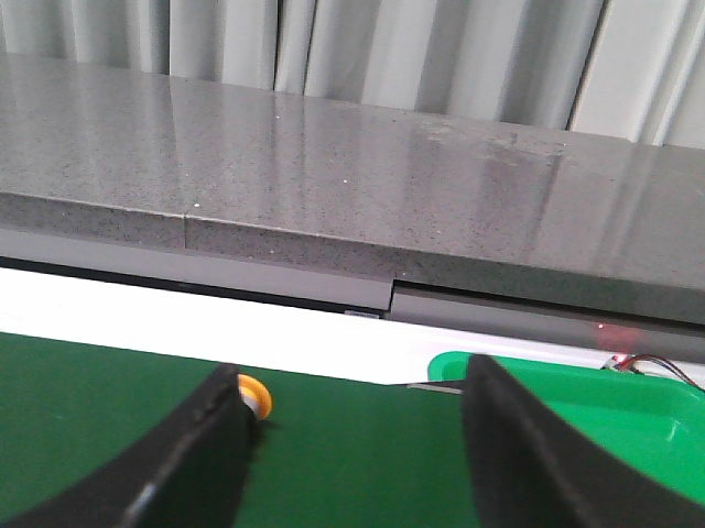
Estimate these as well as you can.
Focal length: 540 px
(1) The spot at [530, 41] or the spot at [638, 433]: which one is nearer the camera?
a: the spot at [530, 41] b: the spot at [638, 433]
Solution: b
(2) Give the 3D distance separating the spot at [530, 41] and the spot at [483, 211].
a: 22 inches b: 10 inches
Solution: a
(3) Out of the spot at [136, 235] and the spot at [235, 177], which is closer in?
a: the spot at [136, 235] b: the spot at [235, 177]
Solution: a
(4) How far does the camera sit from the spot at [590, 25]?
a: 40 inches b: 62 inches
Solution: a
